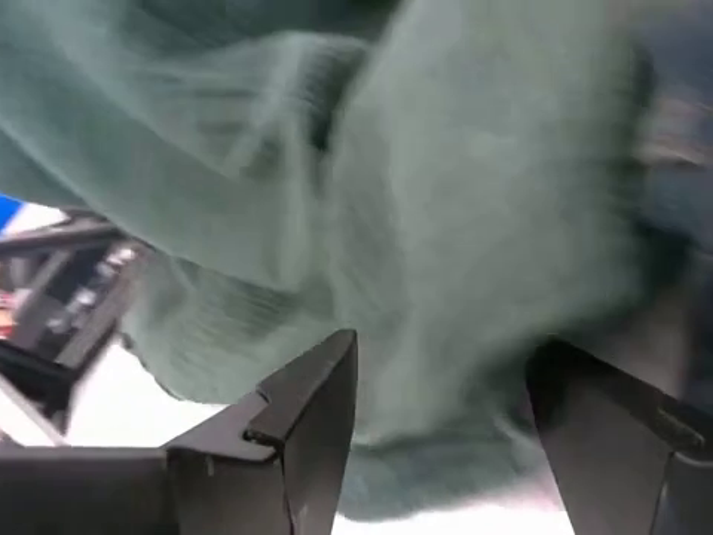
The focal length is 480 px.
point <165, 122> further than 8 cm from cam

yes

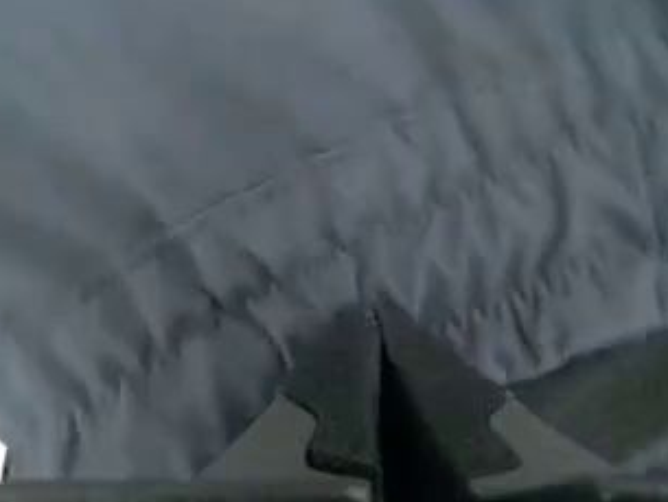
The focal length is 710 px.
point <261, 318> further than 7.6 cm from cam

yes

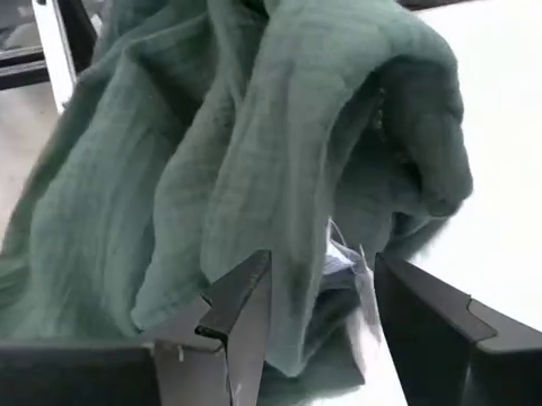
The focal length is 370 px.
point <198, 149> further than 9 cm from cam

yes

